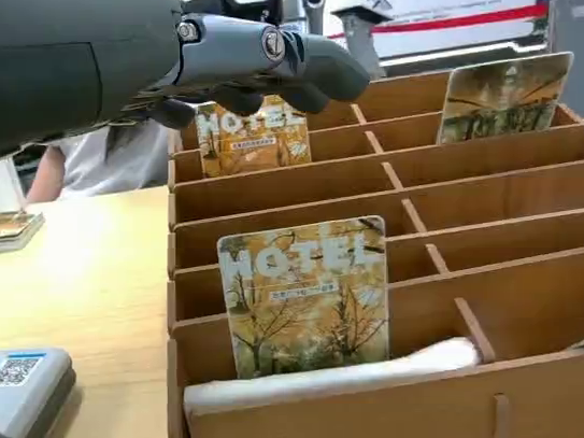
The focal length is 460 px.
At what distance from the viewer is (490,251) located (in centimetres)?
18.6

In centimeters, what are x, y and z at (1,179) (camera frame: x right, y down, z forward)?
(-35.3, -4.8, 52.6)

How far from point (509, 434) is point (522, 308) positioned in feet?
0.147

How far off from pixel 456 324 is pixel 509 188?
74 millimetres

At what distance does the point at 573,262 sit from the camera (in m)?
0.167

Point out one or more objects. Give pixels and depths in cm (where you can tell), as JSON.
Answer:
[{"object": "small grey sensor", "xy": [4, 383], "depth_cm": 21.6}, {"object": "hotel card", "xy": [307, 296]}]

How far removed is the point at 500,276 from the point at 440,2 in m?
5.710

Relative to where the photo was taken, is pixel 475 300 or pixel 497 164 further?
pixel 497 164

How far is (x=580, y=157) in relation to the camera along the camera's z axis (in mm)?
231

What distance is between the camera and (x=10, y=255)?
0.442 metres

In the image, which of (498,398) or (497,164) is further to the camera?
(497,164)

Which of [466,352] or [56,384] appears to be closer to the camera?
[466,352]

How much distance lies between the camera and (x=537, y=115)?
8.89 inches

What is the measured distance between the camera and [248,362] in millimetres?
158

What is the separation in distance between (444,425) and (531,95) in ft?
0.505

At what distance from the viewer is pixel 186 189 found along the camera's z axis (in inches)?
8.34

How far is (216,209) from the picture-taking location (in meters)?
0.216

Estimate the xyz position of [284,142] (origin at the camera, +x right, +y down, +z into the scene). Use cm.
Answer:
(-0.4, -3.8, 23.0)
